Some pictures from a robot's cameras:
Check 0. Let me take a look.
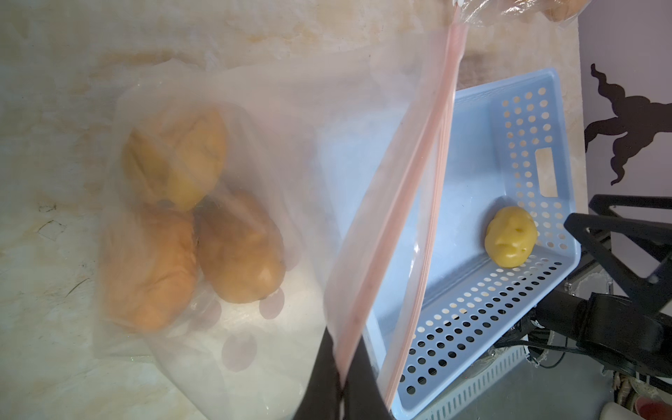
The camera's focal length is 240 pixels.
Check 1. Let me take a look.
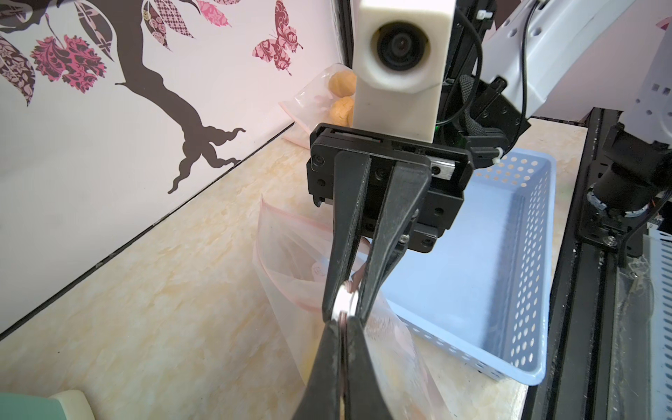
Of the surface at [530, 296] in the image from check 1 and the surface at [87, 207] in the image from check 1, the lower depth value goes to the surface at [530, 296] in the image from check 1.
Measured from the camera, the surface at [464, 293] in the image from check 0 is 32.7 centimeters away.
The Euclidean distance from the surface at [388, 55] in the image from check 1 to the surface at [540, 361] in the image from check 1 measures 27.9 centimeters.
